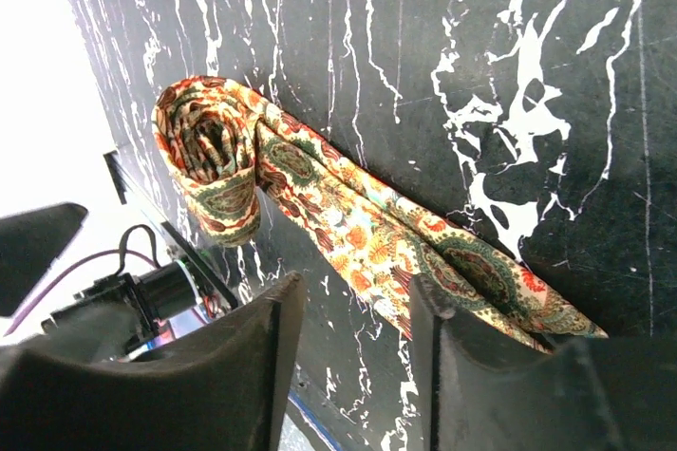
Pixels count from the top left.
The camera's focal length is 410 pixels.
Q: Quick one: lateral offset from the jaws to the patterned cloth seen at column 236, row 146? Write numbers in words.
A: seven centimetres left
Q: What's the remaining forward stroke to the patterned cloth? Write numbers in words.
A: eleven centimetres
